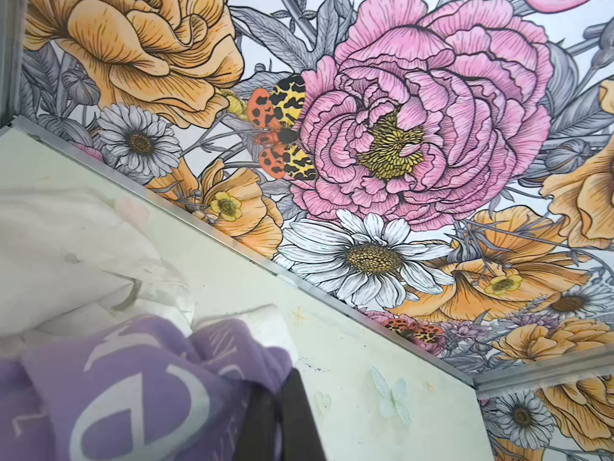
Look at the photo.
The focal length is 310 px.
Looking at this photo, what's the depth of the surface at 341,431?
Approximately 21.0 inches
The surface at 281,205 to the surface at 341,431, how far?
Approximately 14.2 inches
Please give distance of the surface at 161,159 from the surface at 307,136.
Approximately 9.5 inches
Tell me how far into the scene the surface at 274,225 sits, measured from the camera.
Approximately 22.4 inches
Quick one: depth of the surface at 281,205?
Approximately 21.0 inches
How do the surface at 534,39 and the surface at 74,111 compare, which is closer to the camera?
The surface at 534,39
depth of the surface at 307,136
Approximately 17.4 inches
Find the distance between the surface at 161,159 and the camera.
Approximately 19.0 inches
